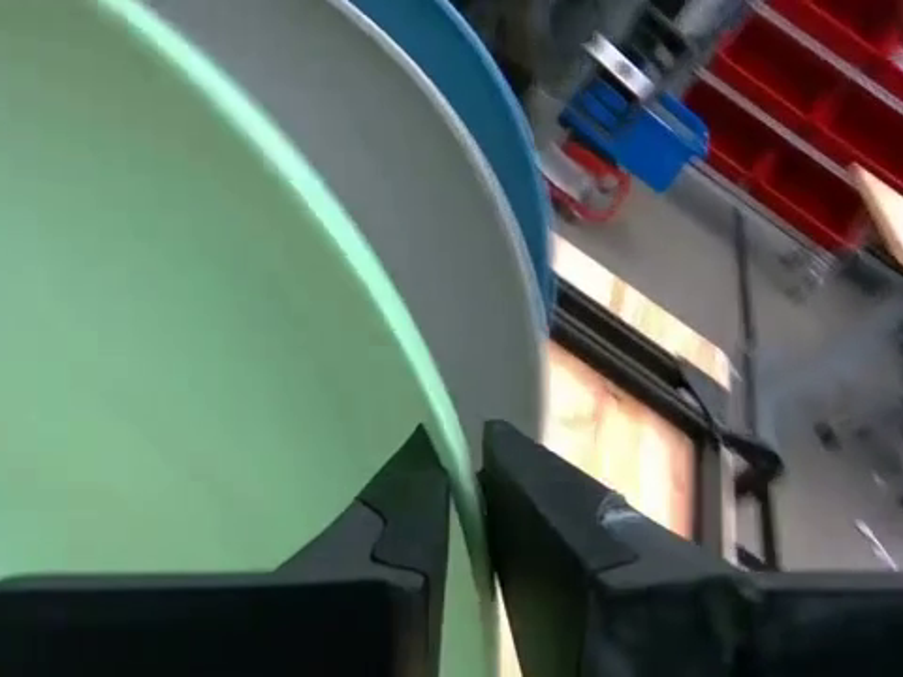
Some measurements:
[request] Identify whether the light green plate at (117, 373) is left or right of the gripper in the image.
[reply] left
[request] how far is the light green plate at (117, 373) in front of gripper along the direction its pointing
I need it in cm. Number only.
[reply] 2.2
